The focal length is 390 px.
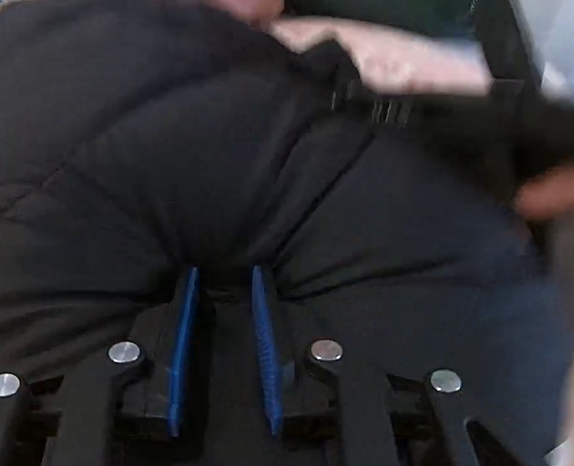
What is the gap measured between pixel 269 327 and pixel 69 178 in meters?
0.075

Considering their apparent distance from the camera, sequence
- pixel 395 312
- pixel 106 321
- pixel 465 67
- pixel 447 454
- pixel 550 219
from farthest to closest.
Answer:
pixel 465 67 → pixel 550 219 → pixel 395 312 → pixel 106 321 → pixel 447 454

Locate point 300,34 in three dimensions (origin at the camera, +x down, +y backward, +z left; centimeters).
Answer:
(-18.1, -33.2, -1.7)

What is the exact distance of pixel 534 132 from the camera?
0.132 metres

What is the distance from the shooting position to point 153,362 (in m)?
0.078

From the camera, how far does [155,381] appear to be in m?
0.073

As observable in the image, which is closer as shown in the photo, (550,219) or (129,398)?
(129,398)

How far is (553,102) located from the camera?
123 mm

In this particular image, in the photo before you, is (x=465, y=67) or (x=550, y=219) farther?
(x=465, y=67)

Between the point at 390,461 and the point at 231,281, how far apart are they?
0.084m

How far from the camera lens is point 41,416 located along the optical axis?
0.198 feet

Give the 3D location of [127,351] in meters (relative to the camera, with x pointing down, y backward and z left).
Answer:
(0.026, -0.077, 0.033)

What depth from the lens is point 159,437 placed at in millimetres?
69

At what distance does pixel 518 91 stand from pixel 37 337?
18.2 centimetres

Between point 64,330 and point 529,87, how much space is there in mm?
178

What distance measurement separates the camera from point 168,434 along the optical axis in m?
0.068

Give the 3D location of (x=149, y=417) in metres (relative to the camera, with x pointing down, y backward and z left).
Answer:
(0.036, -0.065, 0.024)

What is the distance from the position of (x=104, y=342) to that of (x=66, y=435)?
4.4 cm

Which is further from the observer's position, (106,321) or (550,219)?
(550,219)

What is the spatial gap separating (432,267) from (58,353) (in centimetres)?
11.5

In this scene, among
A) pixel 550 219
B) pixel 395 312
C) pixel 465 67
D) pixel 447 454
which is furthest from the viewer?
pixel 465 67

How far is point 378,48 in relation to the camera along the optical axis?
30.9cm

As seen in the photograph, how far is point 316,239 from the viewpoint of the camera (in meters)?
0.128
